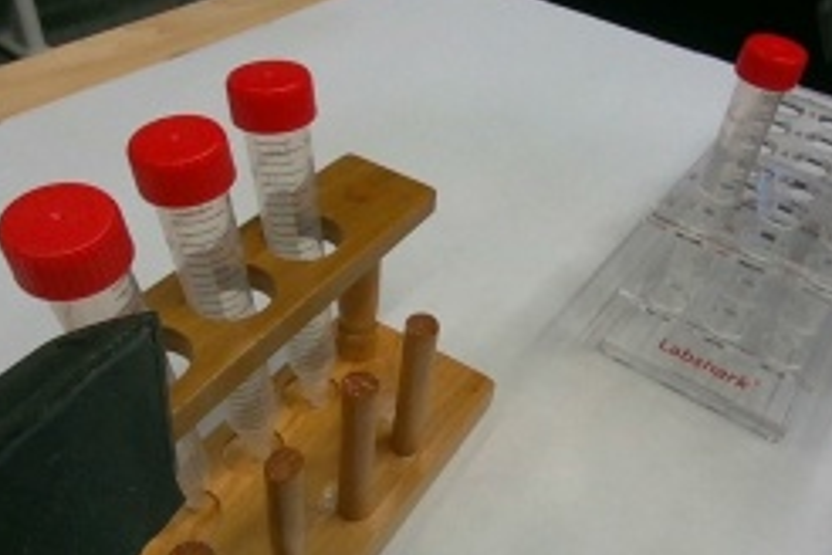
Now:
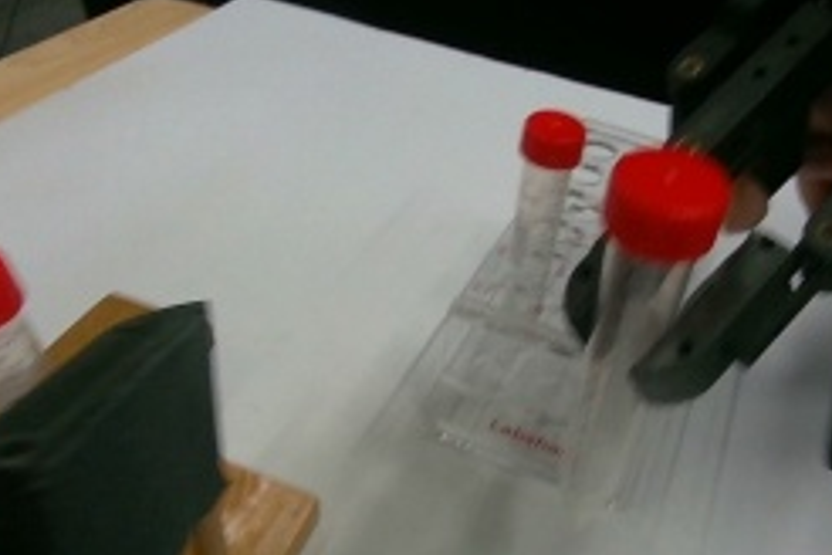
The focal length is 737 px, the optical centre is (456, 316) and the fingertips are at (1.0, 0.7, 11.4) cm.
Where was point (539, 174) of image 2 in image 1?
[749, 95]
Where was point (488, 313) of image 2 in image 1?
[681, 223]
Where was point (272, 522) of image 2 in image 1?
[452, 391]
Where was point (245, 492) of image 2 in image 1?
[437, 359]
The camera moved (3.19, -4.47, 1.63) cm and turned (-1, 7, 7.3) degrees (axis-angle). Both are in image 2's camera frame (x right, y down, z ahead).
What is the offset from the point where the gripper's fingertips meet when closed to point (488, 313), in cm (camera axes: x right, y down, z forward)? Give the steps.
Match in image 1: (681, 223)
Lens distortion: small
Corrected for the turn = (681, 223) rotated by (1, -7, -7.3) degrees = (572, 191)
Parallax in y = 191 - 313 = -122 px
Pixels from centre = 191 - 316 = -125 px
Depth = (focal length * move down - pixels from centre * move ahead) / parallax = (737 * (-4.47) - (-125) * 1.63) / (-122) = (-3294.39 - (-203.75)) / (-122) = -3090.64 / (-122) = 25.3 cm
Right of the camera = (x - centre x) * depth / focal length = (488 - 456) * 25.3 / 737 = 1.1 cm
Down from the camera = (y - centre y) * depth / focal length = (313 - 316) * 25.3 / 737 = -0.1 cm
From the fingertips = (right, down, depth) - fingertips = (1.1, -0.1, 25.3) - (1.0, 0.7, 11.4) = (0.1, -0.8, 13.9) cm
Would the fingertips close on that exact spot? no
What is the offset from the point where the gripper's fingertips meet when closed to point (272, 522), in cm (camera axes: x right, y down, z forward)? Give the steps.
Match in image 1: (452, 391)
Lens distortion: small
Corrected for the turn = (452, 391) rotated by (1, -7, -7.3) degrees = (371, 384)
Parallax in y = 384 - 522 = -138 px
Pixels from centre = 384 - 316 = 68 px
Depth = (focal length * move down - pixels from centre * move ahead) / parallax = (737 * (-4.47) - 68 * 1.63) / (-138) = (-3294.39 - 110.84) / (-138) = -3405.23 / (-138) = 24.7 cm
Right of the camera = (x - centre x) * depth / focal length = (272 - 456) * 24.7 / 737 = -6.2 cm
Down from the camera = (y - centre y) * depth / focal length = (522 - 316) * 24.7 / 737 = 6.9 cm
From the fingertips = (right, down, depth) - fingertips = (-6.2, 6.9, 24.7) - (1.0, 0.7, 11.4) = (-7.2, 6.2, 13.3) cm
Would the fingertips close on that exact spot? no
